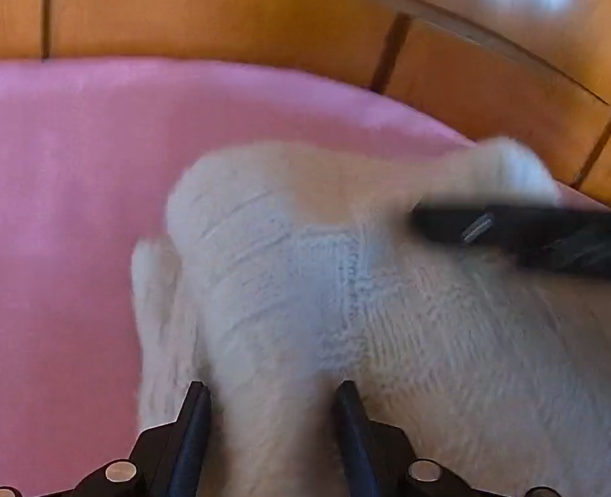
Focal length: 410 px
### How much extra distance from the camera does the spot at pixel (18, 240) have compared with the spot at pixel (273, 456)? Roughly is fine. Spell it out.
eight centimetres

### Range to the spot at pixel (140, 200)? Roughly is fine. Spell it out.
twenty-two centimetres

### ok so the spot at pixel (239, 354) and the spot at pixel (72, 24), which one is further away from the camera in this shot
the spot at pixel (72, 24)

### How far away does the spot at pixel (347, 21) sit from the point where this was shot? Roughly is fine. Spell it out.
thirty-nine centimetres

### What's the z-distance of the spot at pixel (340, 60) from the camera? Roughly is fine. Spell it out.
forty-two centimetres

